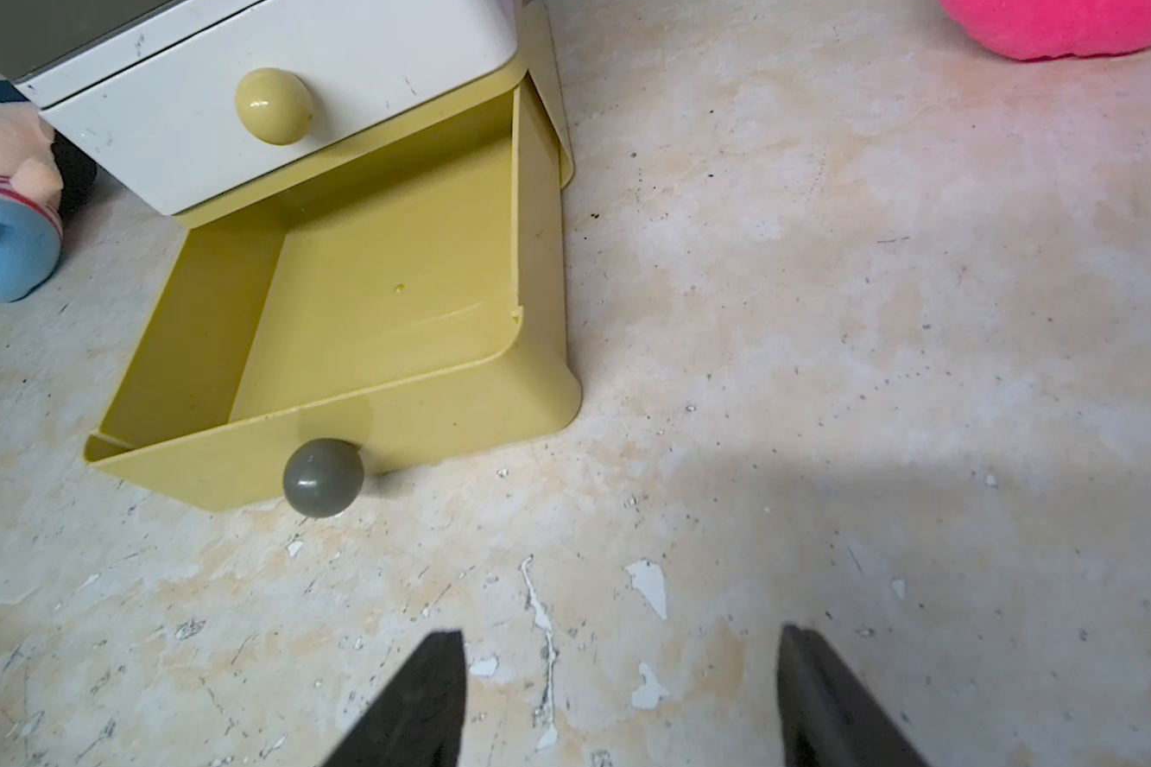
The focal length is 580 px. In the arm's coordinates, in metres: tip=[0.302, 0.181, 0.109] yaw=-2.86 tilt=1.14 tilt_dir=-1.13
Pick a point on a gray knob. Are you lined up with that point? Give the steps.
Gray knob: at (326, 465)
Going straight down, the gripper lands at: (720, 727)
Offset right in the image ≈ -0.135 m
Offset up in the image ≈ 0.080 m
Image right, in the arm's axes = (cos(yaw), sin(yaw)) = (cos(-2.86), sin(-2.86)) = (-0.961, -0.278)
Image up, in the arm's axes = (-sin(yaw), cos(yaw)) = (0.278, -0.961)
Move = offset right · image right + offset up · image up = -0.135 · (-0.961, -0.278) + 0.080 · (0.278, -0.961) = (0.152, -0.039) m
Target = tip + move = (0.302, 0.181) + (0.152, -0.039) = (0.454, 0.142) m
Length of the move = √(0.152² + (-0.039)²) = 0.157 m
Lined up (within 0.02 m)? 0.157 ≥ 0.02, so no
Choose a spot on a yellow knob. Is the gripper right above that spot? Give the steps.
Yellow knob: at (275, 101)
Going straight down, the gripper lands at: (720, 727)
Offset right in the image ≈ -0.137 m
Offset up in the image ≈ 0.193 m
Image right, in the arm's axes = (cos(yaw), sin(yaw)) = (cos(-2.86), sin(-2.86)) = (-0.961, -0.278)
Image up, in the arm's axes = (-sin(yaw), cos(yaw)) = (0.278, -0.961)
Move = offset right · image right + offset up · image up = -0.137 · (-0.961, -0.278) + 0.193 · (0.278, -0.961) = (0.185, -0.147) m
Target = tip + move = (0.302, 0.181) + (0.185, -0.147) = (0.487, 0.034) m
Length of the move = √(0.185² + (-0.147)²) = 0.236 m
Lined up (within 0.02 m)? 0.236 ≥ 0.02, so no
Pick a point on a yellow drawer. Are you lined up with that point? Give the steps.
Yellow drawer: at (361, 313)
Going straight down, the gripper lands at: (720, 727)
Offset right in the image ≈ -0.175 m
Offset up in the image ≈ 0.183 m
Image right, in the arm's axes = (cos(yaw), sin(yaw)) = (cos(-2.86), sin(-2.86)) = (-0.961, -0.278)
Image up, in the arm's axes = (-sin(yaw), cos(yaw)) = (0.278, -0.961)
Move = offset right · image right + offset up · image up = -0.175 · (-0.961, -0.278) + 0.183 · (0.278, -0.961) = (0.219, -0.127) m
Target = tip + move = (0.302, 0.181) + (0.219, -0.127) = (0.521, 0.054) m
Length of the move = √(0.219² + (-0.127)²) = 0.253 m
Lined up (within 0.02 m)? 0.253 ≥ 0.02, so no
